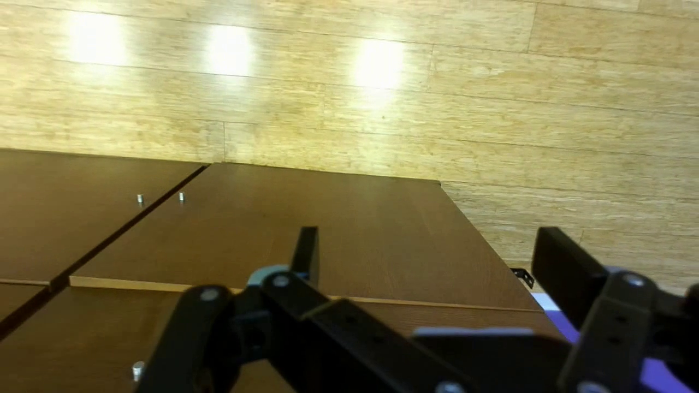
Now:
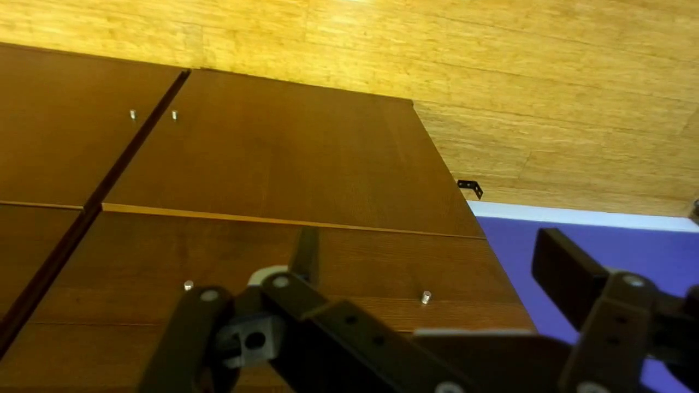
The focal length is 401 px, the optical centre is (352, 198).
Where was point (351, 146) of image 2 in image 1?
[370, 220]
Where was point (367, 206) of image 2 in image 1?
[386, 277]
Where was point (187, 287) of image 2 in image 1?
[139, 372]
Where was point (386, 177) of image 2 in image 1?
[410, 248]
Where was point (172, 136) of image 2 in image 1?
[174, 214]
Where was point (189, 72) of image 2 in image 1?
[209, 165]
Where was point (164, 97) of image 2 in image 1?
[177, 185]
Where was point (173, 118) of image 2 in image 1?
[180, 199]
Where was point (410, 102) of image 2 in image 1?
[438, 183]
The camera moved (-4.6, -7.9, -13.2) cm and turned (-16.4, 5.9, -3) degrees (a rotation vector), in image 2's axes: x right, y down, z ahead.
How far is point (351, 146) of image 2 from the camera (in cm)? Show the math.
Same point in image 1: (370, 220)
Lens distortion: small
With the camera's turn undone = (370, 220) rotated by (16.4, -5.9, 3) degrees = (330, 103)
Shift in y = 103 - 146 = -43 px
Pixels from centre = 103 - 198 = -95 px
Depth = (focal length × move down - pixels from centre × move ahead) / shift = (401 × (-7.9) - (-95) × (-13.2)) / (-43) = (-3167.9 - 1254) / (-43) = -4421.9 / (-43) = 102.8 cm
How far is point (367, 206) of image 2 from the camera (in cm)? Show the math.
Same point in image 1: (386, 277)
Lens distortion: small
With the camera's turn undone = (386, 277) rotated by (16.4, -5.9, 3) degrees = (343, 162)
Shift in y = 162 - 206 = -44 px
Pixels from centre = 162 - 198 = -36 px
Depth = (focal length × move down - pixels from centre × move ahead) / shift = (401 × (-7.9) - (-36) × (-13.2)) / (-44) = (-3167.9 - 475.2) / (-44) = -3643.1 / (-44) = 82.8 cm
